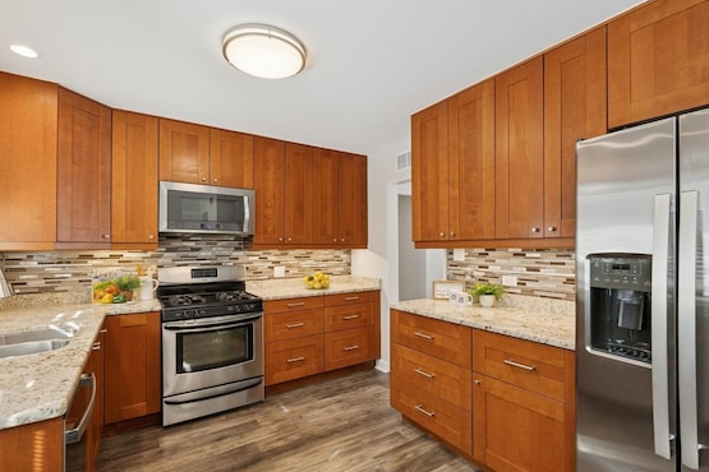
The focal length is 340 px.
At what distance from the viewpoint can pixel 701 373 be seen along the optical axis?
1.13m

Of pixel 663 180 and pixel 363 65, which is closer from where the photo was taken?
pixel 663 180

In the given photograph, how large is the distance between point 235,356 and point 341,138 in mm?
2270

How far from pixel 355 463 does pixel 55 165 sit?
282 centimetres

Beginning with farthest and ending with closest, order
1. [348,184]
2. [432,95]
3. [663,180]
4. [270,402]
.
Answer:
[348,184], [270,402], [432,95], [663,180]

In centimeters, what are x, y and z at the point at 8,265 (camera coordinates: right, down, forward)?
(-257, 23, 264)

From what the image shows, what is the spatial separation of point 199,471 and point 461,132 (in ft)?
9.14

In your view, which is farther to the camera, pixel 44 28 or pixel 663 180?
pixel 44 28

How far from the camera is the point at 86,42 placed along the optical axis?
6.36 ft

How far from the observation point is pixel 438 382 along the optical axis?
86.7 inches

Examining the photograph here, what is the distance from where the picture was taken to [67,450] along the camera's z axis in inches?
41.7

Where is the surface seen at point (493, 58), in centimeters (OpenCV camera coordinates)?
(83, -105, 205)

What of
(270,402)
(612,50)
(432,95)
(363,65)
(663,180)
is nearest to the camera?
(663,180)

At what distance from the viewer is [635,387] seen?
1.29m

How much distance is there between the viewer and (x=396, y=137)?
3461mm

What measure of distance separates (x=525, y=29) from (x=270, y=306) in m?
2.72

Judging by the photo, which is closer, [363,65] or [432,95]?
[363,65]

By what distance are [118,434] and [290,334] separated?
1433mm

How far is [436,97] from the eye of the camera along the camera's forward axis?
2.58 metres

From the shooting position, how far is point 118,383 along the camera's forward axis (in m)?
2.49

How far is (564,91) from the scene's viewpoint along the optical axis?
1.89 meters

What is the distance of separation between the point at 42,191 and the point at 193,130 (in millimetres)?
1182

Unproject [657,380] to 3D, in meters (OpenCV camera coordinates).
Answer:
(1.11, 0.53, 1.21)
